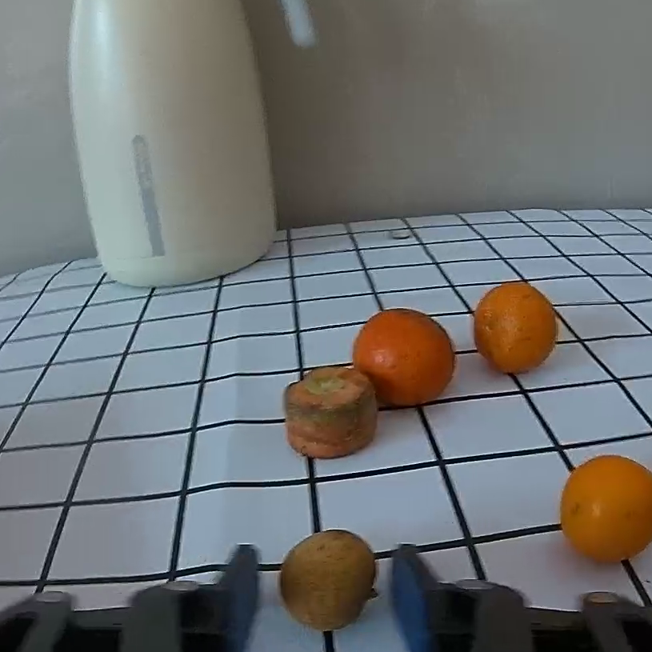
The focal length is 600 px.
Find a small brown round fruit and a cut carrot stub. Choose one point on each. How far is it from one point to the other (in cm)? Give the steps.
Small brown round fruit: at (329, 578), depth ≈ 14.9 cm
Cut carrot stub: at (331, 410), depth ≈ 21.5 cm
Gap in the image plane ≈ 4.3 cm
Depth gap = 21.5 − 14.9 = 6.6 cm
Total distance = √(gap in the image plane² + depth gap²) = √(4.3² + 6.6²) = 7.9 cm
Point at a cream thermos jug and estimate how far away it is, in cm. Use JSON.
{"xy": [171, 129], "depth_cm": 32.7}
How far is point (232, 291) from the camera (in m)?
0.371
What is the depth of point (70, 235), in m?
0.474
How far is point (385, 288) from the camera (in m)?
0.355
